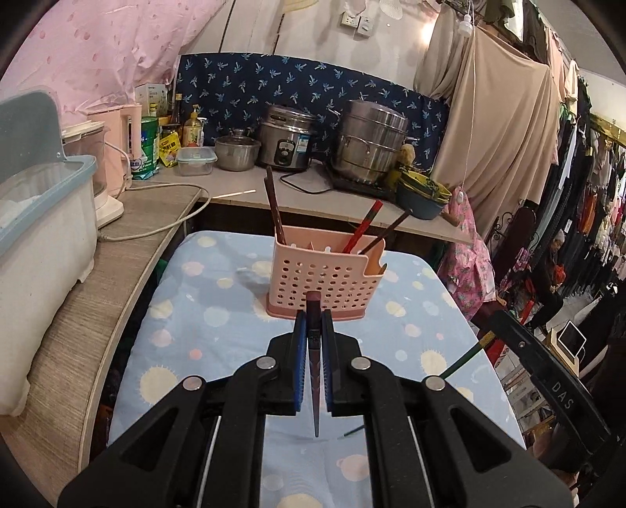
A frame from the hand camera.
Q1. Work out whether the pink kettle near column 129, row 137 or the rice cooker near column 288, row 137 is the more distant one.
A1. The rice cooker.

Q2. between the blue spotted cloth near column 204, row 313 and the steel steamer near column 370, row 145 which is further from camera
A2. The steel steamer.

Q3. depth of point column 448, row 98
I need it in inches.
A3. About 39.4in.

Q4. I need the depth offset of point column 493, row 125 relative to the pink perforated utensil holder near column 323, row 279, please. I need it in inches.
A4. About 21.8in.

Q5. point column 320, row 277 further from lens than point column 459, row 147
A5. No.

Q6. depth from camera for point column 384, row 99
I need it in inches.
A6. About 40.2in.

